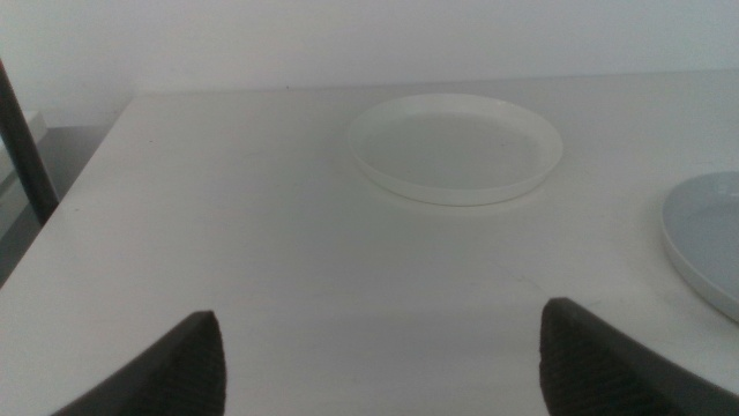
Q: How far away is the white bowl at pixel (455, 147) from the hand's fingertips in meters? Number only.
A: 0.379
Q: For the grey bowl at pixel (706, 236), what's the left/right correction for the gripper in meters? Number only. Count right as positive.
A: +0.231
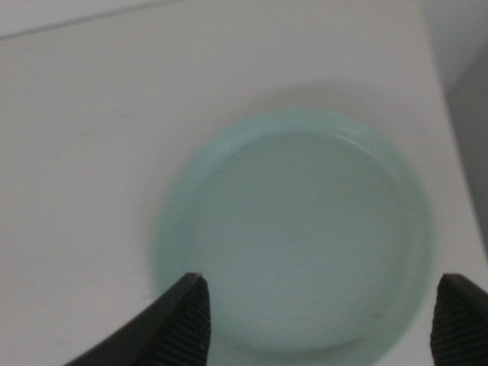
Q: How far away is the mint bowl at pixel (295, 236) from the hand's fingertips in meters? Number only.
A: 0.198
